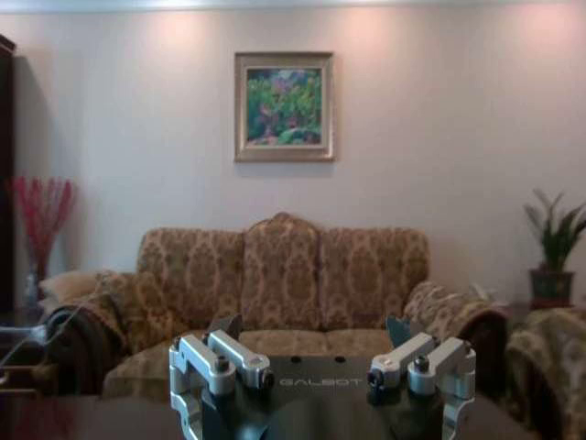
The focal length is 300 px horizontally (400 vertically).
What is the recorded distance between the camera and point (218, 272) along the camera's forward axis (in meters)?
2.01

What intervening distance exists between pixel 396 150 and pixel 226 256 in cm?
142.5

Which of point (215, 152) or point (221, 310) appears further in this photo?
point (215, 152)

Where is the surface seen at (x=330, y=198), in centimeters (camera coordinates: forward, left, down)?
(233.7, -27.6, -15.3)

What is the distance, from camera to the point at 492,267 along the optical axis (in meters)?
2.29

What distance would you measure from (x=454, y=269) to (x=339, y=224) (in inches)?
36.63

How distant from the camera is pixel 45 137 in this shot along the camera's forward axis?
94.39 inches

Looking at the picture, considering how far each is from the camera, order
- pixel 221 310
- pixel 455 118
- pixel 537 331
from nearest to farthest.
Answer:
1. pixel 537 331
2. pixel 221 310
3. pixel 455 118

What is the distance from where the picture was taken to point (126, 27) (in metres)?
2.40

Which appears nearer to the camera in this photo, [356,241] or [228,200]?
[356,241]

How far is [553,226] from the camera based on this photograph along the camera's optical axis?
212.0 centimetres

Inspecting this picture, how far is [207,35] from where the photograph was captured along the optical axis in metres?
2.39

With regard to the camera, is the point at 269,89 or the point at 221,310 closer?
the point at 221,310

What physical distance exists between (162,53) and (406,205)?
2152 millimetres

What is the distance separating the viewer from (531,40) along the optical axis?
7.617ft

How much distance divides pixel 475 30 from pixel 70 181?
336.1cm

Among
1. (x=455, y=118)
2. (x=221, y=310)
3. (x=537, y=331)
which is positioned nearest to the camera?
(x=537, y=331)

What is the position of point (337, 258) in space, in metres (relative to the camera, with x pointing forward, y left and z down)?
(2.012, -0.281, 0.170)

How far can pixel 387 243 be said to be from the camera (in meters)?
2.02

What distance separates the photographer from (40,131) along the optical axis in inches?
94.46

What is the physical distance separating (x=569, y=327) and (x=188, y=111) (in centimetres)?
247.6

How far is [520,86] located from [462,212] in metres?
0.87

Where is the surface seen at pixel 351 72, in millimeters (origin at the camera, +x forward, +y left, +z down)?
(2364, -440, -903)
